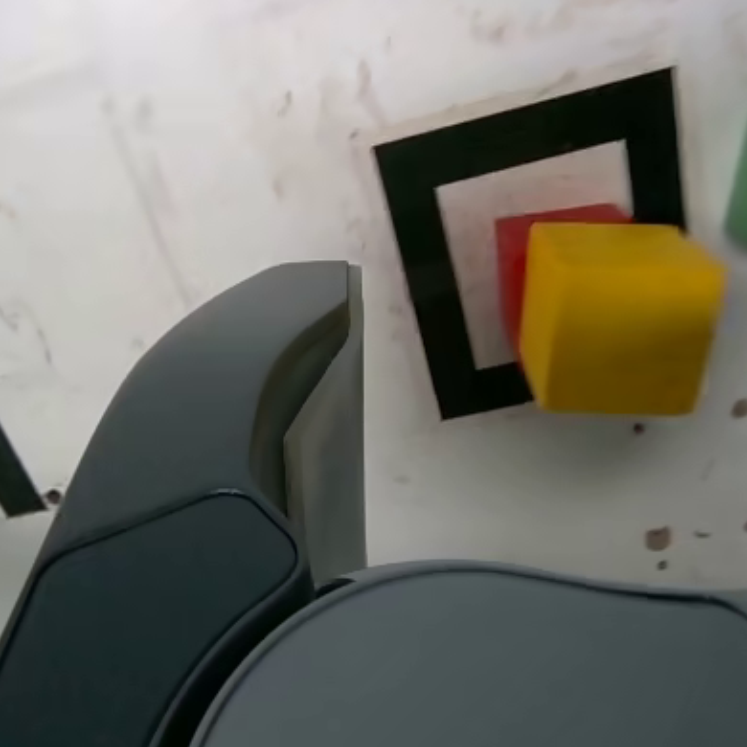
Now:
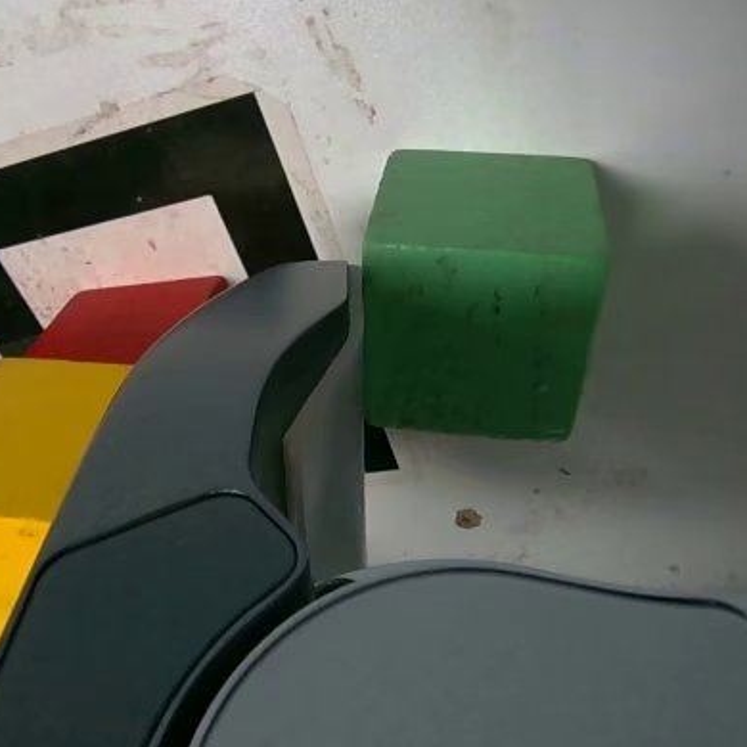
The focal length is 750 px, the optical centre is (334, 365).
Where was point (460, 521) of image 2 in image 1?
[734, 417]
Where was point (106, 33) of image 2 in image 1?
[586, 25]
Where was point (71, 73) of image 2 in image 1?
[551, 51]
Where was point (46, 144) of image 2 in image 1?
[513, 101]
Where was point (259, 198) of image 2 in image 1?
[656, 141]
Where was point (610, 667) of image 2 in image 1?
on the gripper
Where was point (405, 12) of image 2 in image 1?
out of view
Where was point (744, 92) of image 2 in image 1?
out of view
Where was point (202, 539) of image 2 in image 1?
on the gripper
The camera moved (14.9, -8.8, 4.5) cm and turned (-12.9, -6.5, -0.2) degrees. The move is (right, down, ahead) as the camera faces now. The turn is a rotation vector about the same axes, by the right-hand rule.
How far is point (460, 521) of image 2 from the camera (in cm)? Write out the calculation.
Same point in image 1: (734, 417)
Lens distortion: small
Without the rotation = (734, 417) rotated by (12.9, 6.5, 0.2) degrees = (856, 246)
Parallax in x = 856 − 460 = 396 px
Pixels from centre = 856 − 334 = 522 px
Depth = (focal length × move right − pixels from centre × move ahead) / parallax = (750 × 14.9 − 522 × 4.5) / 396 = (11175 − 2349) / 396 = 8826 / 396 = 22.3 cm
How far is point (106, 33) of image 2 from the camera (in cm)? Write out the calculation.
Same point in image 1: (586, 25)
Lens distortion: small
Without the rotation = (586, 25) rotated by (12.9, 6.5, 0.2) degrees = (734, -231)
Parallax in x = 734 − 106 = 628 px
Pixels from centre = 734 − 334 = 400 px
Depth = (focal length × move right − pixels from centre × move ahead) / parallax = (750 × 14.9 − 400 × 4.5) / 628 = (11175 − 1800) / 628 = 9375 / 628 = 14.9 cm
